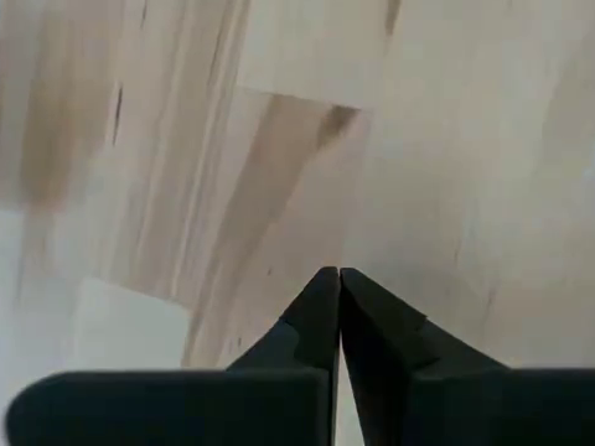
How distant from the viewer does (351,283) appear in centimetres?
9.2

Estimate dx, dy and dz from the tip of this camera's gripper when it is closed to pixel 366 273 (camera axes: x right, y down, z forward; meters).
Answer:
(0.008, -0.004, 0.009)

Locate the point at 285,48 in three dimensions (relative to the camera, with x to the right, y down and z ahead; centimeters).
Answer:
(-0.3, -5.2, 12.1)

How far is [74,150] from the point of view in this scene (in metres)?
0.143

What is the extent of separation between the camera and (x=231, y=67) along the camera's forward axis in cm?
12.6

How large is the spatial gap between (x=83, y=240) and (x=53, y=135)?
0.039m

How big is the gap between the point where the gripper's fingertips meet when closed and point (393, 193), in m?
0.031

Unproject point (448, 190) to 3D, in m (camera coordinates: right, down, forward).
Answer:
(0.042, -0.009, 0.110)

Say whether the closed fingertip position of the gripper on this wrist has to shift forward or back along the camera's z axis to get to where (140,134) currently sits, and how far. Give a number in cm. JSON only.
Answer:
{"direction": "forward", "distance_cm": 2.6}

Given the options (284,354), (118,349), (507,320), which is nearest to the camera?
(284,354)

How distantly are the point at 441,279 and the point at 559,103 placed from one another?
0.180 ft

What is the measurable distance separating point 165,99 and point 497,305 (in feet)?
0.390

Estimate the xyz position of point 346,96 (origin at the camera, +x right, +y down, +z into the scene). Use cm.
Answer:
(1.4, -3.7, 11.7)

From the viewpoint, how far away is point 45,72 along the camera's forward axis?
0.473 ft

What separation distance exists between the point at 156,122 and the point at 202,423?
0.118 meters

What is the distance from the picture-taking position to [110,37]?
0.448 feet

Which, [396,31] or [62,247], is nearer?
[396,31]

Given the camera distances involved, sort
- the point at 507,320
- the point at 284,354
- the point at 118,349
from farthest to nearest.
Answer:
the point at 118,349 → the point at 507,320 → the point at 284,354

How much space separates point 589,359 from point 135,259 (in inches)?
5.45

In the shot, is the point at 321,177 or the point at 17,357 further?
the point at 17,357

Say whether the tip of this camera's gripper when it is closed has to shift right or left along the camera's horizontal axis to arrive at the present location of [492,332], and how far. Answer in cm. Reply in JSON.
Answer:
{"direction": "right", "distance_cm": 4.2}

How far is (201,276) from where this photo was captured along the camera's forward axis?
0.433 feet

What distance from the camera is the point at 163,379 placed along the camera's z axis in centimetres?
3.4

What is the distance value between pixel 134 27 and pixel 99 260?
0.080 metres

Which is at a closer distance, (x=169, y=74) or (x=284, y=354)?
(x=284, y=354)

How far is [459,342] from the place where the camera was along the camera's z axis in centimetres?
6.6

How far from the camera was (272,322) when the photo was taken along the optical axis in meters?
0.126
